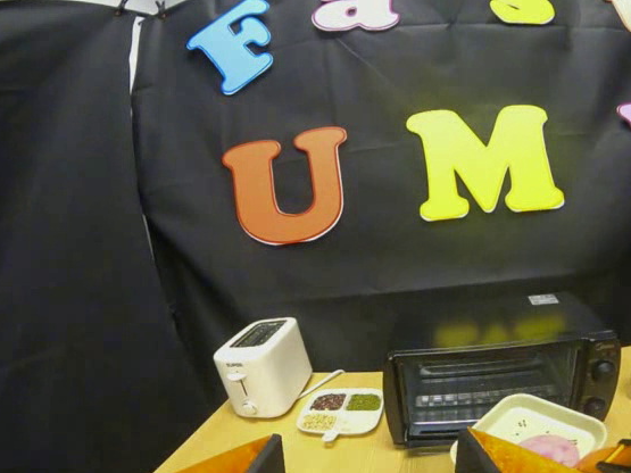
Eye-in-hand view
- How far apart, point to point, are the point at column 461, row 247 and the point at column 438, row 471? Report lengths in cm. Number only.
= 53.9
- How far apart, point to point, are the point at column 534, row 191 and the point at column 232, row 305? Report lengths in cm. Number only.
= 78.7
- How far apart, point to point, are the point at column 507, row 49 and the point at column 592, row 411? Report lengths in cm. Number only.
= 91.5
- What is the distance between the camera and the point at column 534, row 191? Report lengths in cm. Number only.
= 71.5
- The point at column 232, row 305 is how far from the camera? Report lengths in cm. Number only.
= 87.5
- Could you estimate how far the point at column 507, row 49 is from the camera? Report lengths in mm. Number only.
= 715
